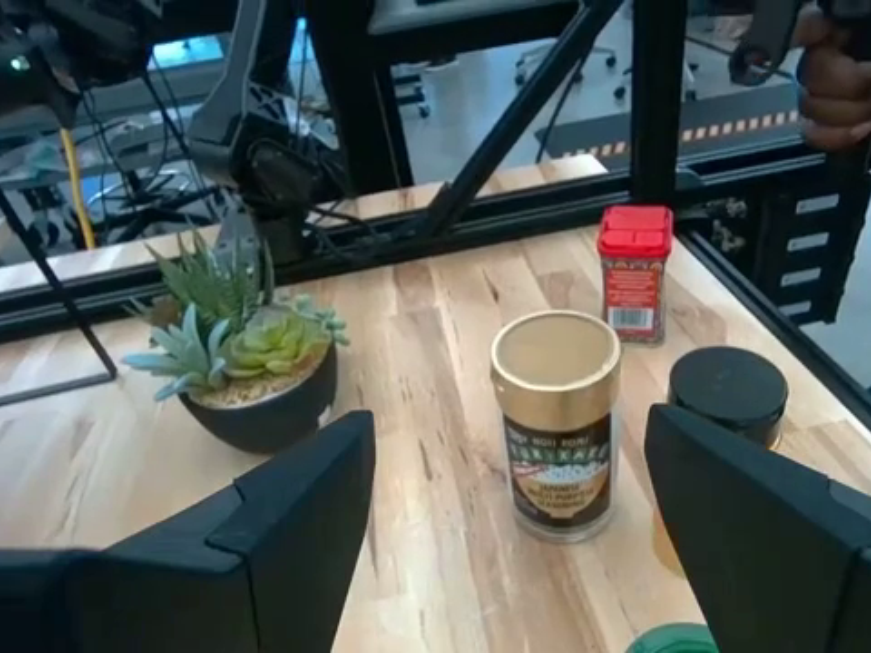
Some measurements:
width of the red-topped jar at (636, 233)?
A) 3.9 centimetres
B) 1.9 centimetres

A

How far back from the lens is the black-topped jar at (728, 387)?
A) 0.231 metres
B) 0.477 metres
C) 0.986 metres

A

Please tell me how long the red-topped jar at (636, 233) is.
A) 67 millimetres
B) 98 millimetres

B

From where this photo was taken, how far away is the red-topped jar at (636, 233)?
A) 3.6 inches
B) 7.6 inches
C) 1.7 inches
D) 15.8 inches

D

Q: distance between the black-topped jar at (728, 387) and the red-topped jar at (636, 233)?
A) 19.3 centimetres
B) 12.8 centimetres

A

